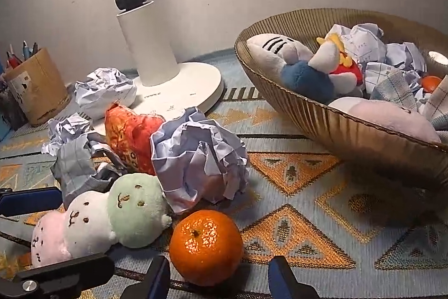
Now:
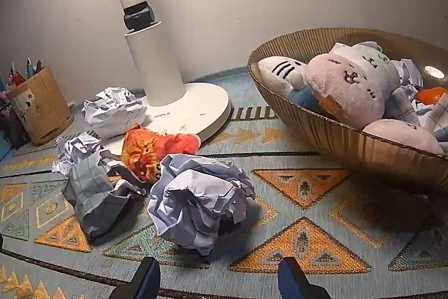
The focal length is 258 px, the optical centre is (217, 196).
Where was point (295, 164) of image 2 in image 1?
[284, 147]
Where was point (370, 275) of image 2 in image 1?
[353, 272]
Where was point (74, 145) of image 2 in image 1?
[63, 126]
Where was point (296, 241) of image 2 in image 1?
[276, 230]
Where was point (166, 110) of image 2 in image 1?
[157, 90]
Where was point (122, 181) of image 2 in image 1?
[104, 164]
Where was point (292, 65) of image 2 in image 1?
[285, 41]
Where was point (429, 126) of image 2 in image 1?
[428, 113]
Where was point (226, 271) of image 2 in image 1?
hidden
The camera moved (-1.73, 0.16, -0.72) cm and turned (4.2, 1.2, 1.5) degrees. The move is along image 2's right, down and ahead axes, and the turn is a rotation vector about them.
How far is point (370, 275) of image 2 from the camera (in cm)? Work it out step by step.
Match in image 1: (353, 272)
Lens distortion: too large to triangulate
Estimated depth ≈ 12.7 cm
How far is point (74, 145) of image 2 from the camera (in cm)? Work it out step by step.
Match in image 1: (63, 126)
Lens distortion: too large to triangulate
Estimated depth ≈ 22.9 cm
